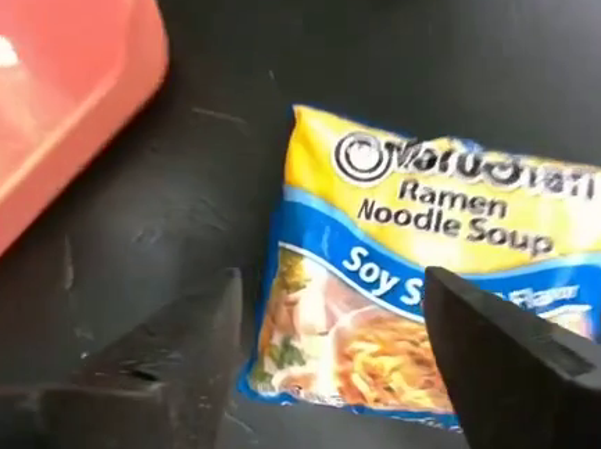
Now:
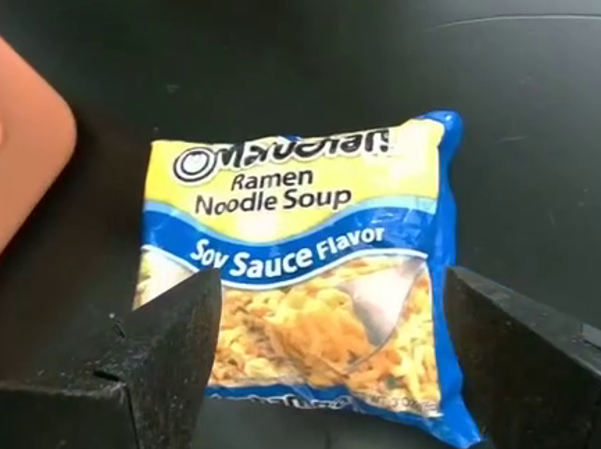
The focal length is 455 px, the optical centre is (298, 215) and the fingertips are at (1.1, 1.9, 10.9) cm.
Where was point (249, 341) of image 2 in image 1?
[412, 373]
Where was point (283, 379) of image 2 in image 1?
[436, 409]
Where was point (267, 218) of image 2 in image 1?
[446, 244]
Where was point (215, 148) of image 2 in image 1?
[381, 139]
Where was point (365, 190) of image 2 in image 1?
[569, 242]
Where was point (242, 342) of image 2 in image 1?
[404, 373]
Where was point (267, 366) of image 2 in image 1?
[425, 397]
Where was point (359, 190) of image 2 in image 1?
[562, 240]
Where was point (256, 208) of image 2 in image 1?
[432, 229]
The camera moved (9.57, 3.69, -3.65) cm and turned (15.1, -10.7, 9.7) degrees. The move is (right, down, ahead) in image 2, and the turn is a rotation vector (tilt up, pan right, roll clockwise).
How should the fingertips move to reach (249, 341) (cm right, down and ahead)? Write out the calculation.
Match in image 1: (412, 373)
Lens distortion: small
Corrected for the turn = (412, 373) rotated by (-15.1, 10.7, -9.7) degrees = (576, 509)
Disparity in x = 576 - 249 = 327 px
Pixels from centre = 576 - 298 = 278 px
Depth = (focal length · move right - pixels from centre · move ahead) / disparity = (455 · 9.57 - 278 · (-3.65)) / 327 = (4354.35 - (-1014.7)) / 327 = 5369.05 / 327 = 16.4 cm
Right of the camera = (x - centre x) · depth / focal length = (249 - 298) · 16.4 / 455 = -1.8 cm
Down from the camera = (y - centre y) · depth / focal length = (341 - 215) · 16.4 / 455 = 4.5 cm
Offset = (right, down, depth) - fingertips = (-1.8, 4.5, 16.4) - (1.1, 1.9, 10.9) = (-2.9, 2.6, 5.5) cm
Is that point where the fingertips would close? no
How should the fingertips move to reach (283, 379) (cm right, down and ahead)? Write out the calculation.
Match in image 1: (436, 409)
Lens distortion: small
Corrected for the turn = (436, 409) rotated by (-15.1, 10.7, -9.7) degrees = (623, 558)
Disparity in x = 623 - 283 = 340 px
Pixels from centre = 623 - 298 = 325 px
Depth = (focal length · move right - pixels from centre · move ahead) / disparity = (455 · 9.57 - 325 · (-3.65)) / 340 = (4354.35 - (-1186.25)) / 340 = 5540.6 / 340 = 16.3 cm
Right of the camera = (x - centre x) · depth / focal length = (283 - 298) · 16.3 / 455 = -0.5 cm
Down from the camera = (y - centre y) · depth / focal length = (379 - 215) · 16.3 / 455 = 5.9 cm
Offset = (right, down, depth) - fingertips = (-0.5, 5.9, 16.3) - (1.1, 1.9, 10.9) = (-1.6, 4.0, 5.4) cm
Is that point where the fingertips would close? no
